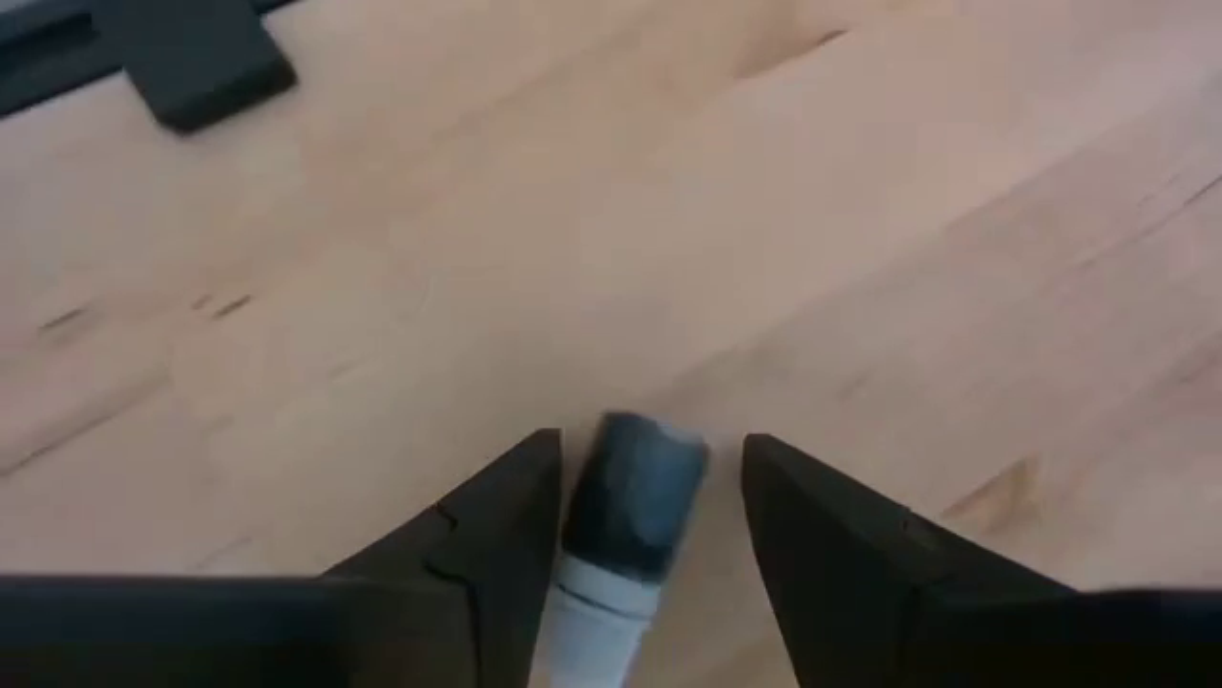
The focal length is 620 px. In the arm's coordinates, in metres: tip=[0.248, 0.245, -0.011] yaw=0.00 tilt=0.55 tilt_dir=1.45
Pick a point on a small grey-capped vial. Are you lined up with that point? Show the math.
Small grey-capped vial: pixel (640, 484)
Going straight down, the gripper lands at: (666, 453)
Error right in the image ≈ -0.005 m
Error up in the image ≈ -0.005 m
Image right, in the arm's axes = (cos(yaw), sin(yaw)) = (cos(0.00), sin(0.00)) = (1.000, 0.000)
Image up, in the arm's axes = (-sin(yaw), cos(yaw)) = (0.000, 1.000)
Move = error right · image right + error up · image up = -0.005 · (1.000, 0.000) + (-0.005) · (0.000, 1.000) = (-0.005, -0.005) m
Target = tip + move = (0.248, 0.245) + (-0.005, -0.005) = (0.243, 0.240) m
Length of the move = √((-0.005)² + (-0.005)²) = 0.007 m
Lined up (within 0.02 m)? 0.007 < 0.02, so yes
